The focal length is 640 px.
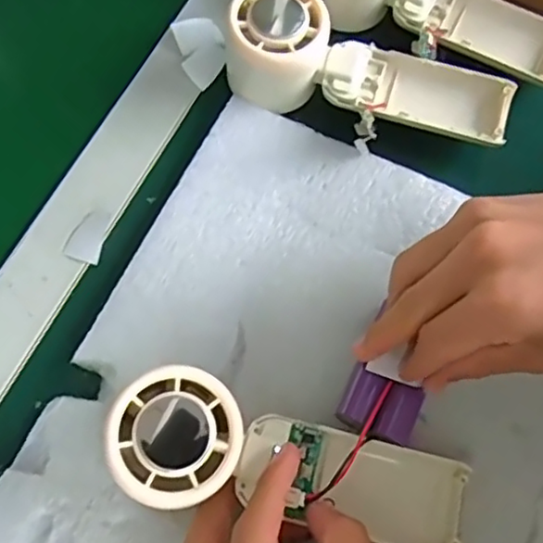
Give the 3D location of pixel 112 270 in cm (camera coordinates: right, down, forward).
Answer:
(-8.7, -0.1, 35.0)

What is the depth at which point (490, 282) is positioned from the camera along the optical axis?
236 millimetres

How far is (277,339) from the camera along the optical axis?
330mm

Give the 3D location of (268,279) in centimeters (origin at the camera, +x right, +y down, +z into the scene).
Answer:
(-0.2, 0.4, 34.0)

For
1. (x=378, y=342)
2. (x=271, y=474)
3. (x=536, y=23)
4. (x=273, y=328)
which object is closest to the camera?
(x=271, y=474)

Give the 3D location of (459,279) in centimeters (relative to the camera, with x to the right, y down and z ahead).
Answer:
(7.4, 0.3, 25.1)

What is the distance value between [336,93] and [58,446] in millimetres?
236

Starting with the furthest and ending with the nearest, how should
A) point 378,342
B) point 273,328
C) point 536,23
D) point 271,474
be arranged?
point 536,23 > point 273,328 > point 378,342 > point 271,474

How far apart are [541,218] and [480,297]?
4.3cm

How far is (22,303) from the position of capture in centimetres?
34.1

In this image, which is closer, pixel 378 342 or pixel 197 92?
pixel 378 342

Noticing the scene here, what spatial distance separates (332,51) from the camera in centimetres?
35.9

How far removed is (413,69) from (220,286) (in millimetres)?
170

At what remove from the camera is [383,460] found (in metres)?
0.301

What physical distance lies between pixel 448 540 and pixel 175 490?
0.425 feet

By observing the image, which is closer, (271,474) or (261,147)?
(271,474)

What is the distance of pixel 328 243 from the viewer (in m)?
0.348

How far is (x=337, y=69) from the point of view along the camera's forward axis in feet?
1.168

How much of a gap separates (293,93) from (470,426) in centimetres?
21.0

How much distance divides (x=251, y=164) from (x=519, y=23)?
18.7 cm

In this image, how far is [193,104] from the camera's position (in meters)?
0.383

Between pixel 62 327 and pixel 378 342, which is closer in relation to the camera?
pixel 378 342

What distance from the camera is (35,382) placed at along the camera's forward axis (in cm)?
33.0
